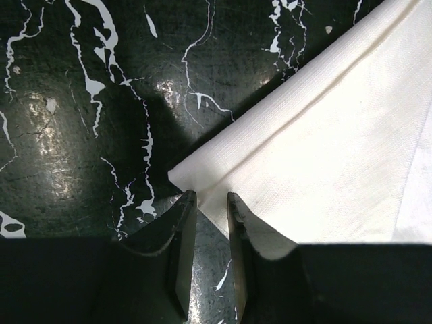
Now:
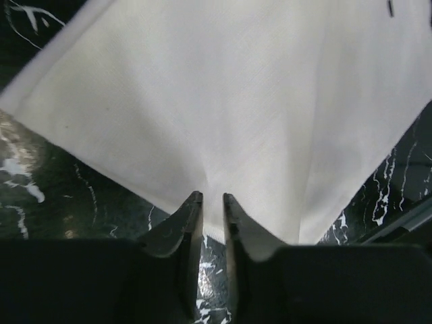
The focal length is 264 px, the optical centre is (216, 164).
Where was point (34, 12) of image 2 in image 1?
[202, 96]
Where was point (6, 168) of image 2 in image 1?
[141, 207]
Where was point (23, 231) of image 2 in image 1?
hidden
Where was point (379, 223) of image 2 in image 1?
hidden
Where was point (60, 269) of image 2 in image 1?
on the gripper
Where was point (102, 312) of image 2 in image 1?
on the gripper
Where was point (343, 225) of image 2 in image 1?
hidden
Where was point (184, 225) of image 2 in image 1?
on the gripper
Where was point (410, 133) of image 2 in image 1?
out of view
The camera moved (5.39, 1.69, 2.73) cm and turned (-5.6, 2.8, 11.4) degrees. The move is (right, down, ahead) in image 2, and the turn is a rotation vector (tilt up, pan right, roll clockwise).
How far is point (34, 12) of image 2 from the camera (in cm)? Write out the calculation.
Same point in image 1: (202, 96)
Lens distortion: small
Corrected for the turn = (202, 96) rotated by (5.6, -2.8, -11.4) degrees = (172, 73)
Shift in x = 172 - 34 = 138 px
Pixels from centre = 172 - 216 = -44 px
Depth = (focal length · move right - pixels from centre · move ahead) / shift = (264 · 5.39 - (-44) · 2.73) / 138 = (1422.96 - (-120.12)) / 138 = 1543.08 / 138 = 11.2 cm
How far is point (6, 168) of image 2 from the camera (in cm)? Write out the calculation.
Same point in image 1: (141, 207)
Lens distortion: small
Corrected for the turn = (141, 207) rotated by (5.6, -2.8, -11.4) degrees = (136, 197)
Shift in x = 136 - 6 = 130 px
Pixels from centre = 136 - 216 = -80 px
Depth = (focal length · move right - pixels from centre · move ahead) / shift = (264 · 5.39 - (-80) · 2.73) / 130 = (1422.96 - (-218.4)) / 130 = 1641.36 / 130 = 12.6 cm
